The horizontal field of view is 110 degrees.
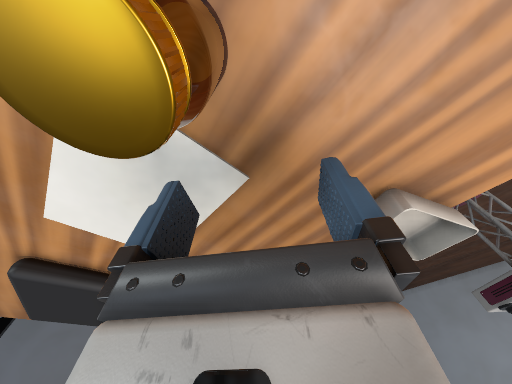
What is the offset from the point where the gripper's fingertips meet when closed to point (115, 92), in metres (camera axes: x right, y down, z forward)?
(-0.034, -0.025, -0.084)

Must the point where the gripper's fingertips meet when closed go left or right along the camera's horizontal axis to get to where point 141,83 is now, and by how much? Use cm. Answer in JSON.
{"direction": "left", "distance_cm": 2.7}

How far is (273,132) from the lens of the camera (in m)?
0.161

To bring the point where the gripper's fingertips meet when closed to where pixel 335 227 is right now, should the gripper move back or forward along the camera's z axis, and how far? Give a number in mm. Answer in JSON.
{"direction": "back", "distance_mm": 29}

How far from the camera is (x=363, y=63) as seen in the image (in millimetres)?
128

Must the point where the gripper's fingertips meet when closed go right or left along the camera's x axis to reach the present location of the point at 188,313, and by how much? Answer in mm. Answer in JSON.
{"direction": "left", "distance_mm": 18}

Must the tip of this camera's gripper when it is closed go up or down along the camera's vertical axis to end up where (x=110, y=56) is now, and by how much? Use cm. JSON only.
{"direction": "up", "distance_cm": 3.1}

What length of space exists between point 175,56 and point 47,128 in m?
0.044

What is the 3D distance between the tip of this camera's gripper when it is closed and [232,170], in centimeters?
6.2

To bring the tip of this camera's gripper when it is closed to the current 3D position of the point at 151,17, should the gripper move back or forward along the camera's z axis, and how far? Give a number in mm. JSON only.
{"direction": "back", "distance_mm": 89}

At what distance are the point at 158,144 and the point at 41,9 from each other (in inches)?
1.30

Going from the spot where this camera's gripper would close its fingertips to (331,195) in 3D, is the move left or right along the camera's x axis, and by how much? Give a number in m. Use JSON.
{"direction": "right", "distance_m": 0.045}

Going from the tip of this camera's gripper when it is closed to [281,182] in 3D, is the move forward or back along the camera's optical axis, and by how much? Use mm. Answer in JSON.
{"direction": "forward", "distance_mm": 69}

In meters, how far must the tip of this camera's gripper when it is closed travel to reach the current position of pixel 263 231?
0.145

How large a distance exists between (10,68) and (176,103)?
3.8cm

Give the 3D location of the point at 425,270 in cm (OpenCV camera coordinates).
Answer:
(197.3, 91.4, 209.3)

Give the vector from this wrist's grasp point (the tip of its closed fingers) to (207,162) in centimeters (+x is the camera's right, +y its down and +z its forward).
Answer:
(-4.5, -2.8, 4.7)

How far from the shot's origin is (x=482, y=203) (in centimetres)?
132.5

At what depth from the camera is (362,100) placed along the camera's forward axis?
14.4 centimetres

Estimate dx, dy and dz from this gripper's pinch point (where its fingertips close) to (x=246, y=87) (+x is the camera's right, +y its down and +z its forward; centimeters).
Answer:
(-0.5, -7.8, 0.5)
